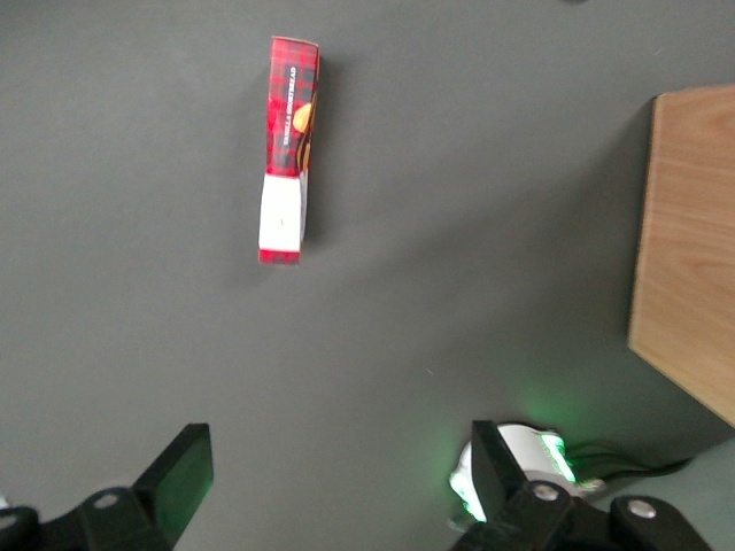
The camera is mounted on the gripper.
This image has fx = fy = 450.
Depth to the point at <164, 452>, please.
roughly 12.7 centimeters
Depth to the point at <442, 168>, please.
roughly 54.0 centimeters
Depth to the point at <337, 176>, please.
roughly 52.9 centimeters
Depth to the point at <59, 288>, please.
roughly 53.8 centimeters
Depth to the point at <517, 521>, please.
roughly 9.1 centimeters
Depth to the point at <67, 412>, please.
roughly 59.8 centimeters
